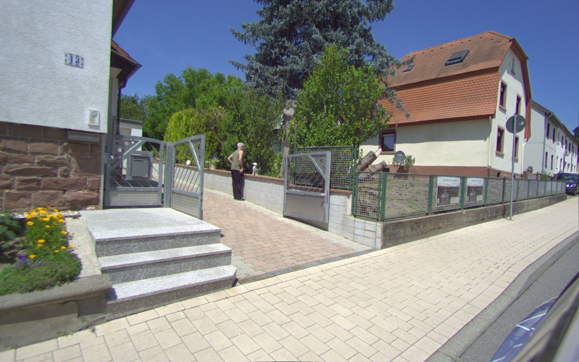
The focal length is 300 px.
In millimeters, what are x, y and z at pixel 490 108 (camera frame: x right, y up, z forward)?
(11756, 3820, 17203)

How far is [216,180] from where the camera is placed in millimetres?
10095

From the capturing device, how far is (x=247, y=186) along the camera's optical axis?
8.69 metres

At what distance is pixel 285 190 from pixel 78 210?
415 centimetres

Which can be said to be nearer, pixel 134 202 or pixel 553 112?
pixel 134 202

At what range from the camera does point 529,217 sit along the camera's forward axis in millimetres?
10742

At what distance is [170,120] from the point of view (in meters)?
13.6

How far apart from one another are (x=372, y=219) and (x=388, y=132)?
727 inches

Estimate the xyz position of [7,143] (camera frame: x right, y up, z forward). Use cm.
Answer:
(-366, 43, 395)

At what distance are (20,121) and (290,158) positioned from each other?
16.9 feet

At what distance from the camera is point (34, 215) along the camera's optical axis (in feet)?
11.0

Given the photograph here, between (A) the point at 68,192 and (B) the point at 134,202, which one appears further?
(B) the point at 134,202

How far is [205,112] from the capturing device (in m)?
11.5

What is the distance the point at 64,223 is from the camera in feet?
10.8

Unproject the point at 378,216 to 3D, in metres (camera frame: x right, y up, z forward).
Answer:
(1.86, -0.76, 5.98)

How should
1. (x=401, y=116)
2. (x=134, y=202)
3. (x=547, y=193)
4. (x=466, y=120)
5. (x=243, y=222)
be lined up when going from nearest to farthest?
(x=134, y=202) < (x=243, y=222) < (x=547, y=193) < (x=466, y=120) < (x=401, y=116)

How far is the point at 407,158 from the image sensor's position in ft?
68.5

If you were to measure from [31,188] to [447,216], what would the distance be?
26.4ft

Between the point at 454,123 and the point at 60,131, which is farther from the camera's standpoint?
the point at 454,123

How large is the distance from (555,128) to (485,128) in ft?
69.9

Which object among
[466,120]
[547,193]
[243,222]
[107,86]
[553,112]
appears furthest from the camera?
[553,112]

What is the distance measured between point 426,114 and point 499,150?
15.6 feet

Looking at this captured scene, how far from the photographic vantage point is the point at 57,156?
427 centimetres
